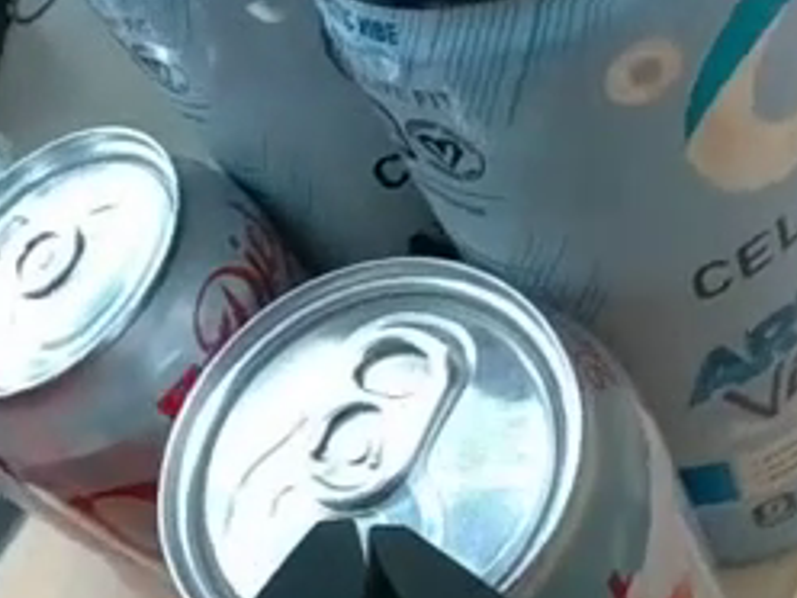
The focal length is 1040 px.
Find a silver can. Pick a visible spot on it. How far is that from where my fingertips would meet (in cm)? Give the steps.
Where the fingertips would meet: at (365, 567), depth ≈ 11.0 cm
Silver can: at (412, 406), depth ≈ 12.2 cm
Ahead = object depth - fingertip depth = 12.2 - 11.0 = 1.2 cm
Right of the fingertips ≈ 0.7 cm
Down from the fingertips ≈ -1.7 cm
Straight-line distance = √(ahead² + right² + down²) = √(1.2² + 0.7² + (-1.7)²) = 2.2 cm
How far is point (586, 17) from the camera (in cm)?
10.1
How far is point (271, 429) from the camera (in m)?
0.13
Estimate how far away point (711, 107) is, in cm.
11.2
